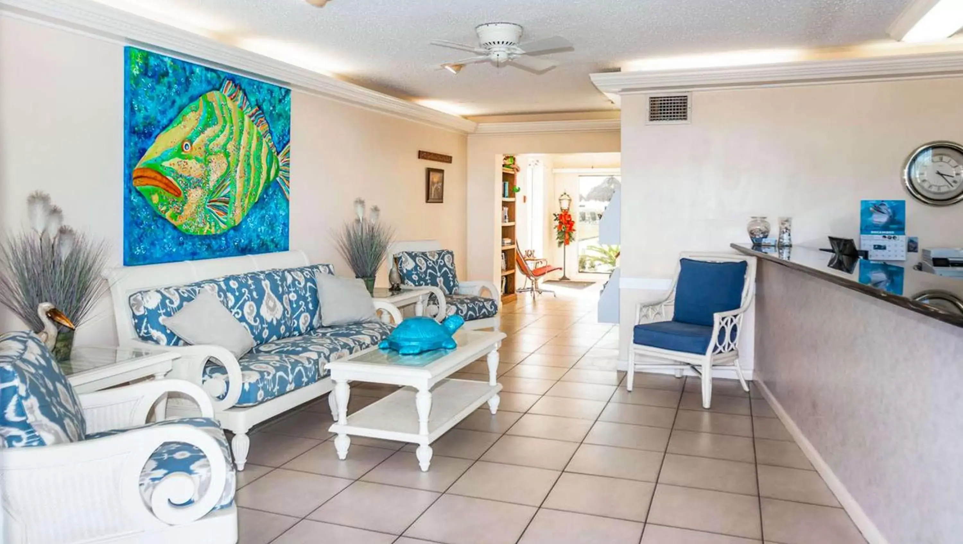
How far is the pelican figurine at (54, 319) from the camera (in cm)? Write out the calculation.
Edge pixels: (43, 302), (69, 330)
Actual span ≈ 16.5 cm
Span in the image = √((69 - 43)² + (330 - 302)²) = 38 px
Focal length ≈ 700 px
Depth = focal length × actual span / span in the image = 700 × 16.5 / 38 = 303.9 cm
